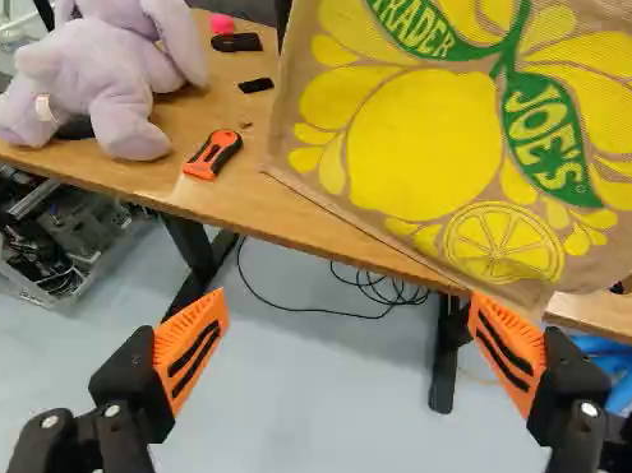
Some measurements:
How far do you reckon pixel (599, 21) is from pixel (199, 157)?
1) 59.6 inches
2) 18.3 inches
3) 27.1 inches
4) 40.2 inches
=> 2
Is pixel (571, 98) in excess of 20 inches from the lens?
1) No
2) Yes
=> 1
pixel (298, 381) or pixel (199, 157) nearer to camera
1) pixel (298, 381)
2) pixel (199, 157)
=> 2
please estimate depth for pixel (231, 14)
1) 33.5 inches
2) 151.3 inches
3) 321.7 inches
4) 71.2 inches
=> 1
